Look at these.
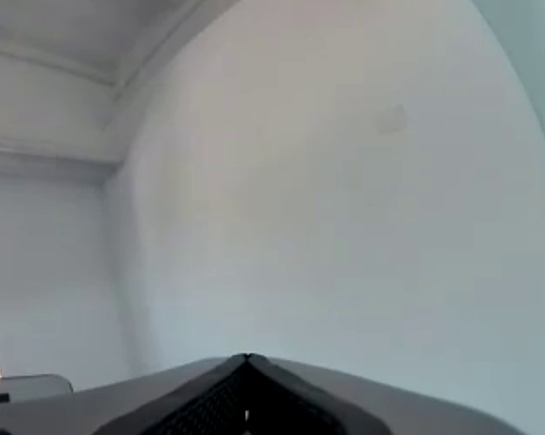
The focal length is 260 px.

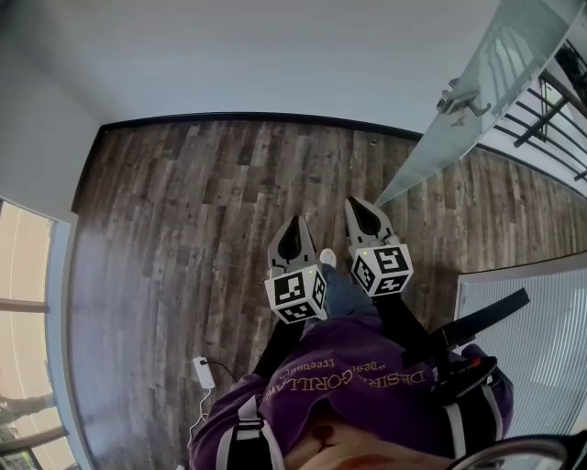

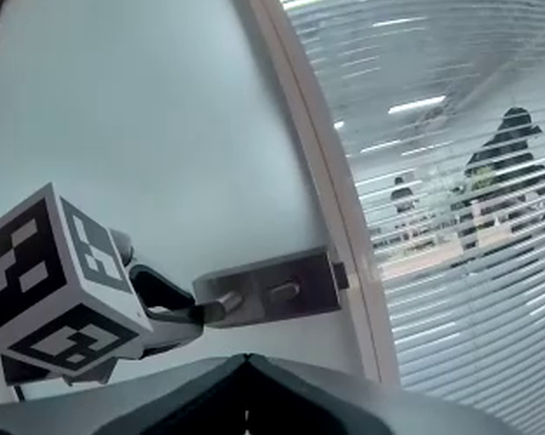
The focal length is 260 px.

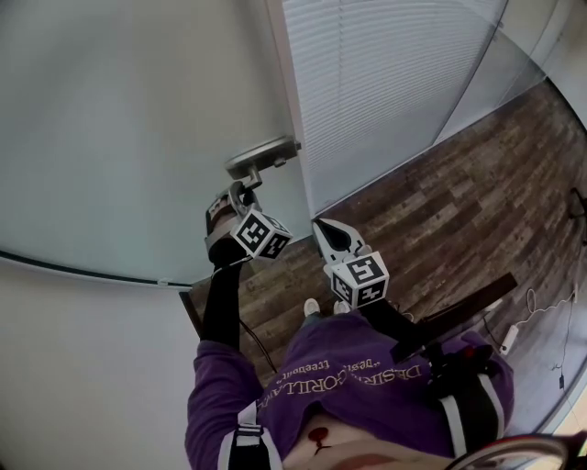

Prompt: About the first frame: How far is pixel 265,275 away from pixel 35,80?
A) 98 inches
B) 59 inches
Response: A)

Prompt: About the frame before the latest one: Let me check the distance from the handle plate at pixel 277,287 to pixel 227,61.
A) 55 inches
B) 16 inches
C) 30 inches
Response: B)

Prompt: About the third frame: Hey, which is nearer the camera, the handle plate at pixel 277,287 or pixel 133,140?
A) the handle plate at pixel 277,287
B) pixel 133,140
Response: A)

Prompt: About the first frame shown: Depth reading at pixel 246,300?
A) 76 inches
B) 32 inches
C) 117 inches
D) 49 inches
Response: D)

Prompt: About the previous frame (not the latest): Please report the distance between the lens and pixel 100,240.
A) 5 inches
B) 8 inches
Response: A)

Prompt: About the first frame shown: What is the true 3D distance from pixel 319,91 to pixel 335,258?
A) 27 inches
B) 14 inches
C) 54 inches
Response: A)

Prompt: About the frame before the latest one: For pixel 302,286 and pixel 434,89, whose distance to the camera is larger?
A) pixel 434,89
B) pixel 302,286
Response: A)

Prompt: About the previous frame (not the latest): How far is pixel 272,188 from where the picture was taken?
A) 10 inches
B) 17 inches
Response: B)

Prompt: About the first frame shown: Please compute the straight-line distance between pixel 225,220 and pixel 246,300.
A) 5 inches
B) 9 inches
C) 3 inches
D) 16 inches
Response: D)

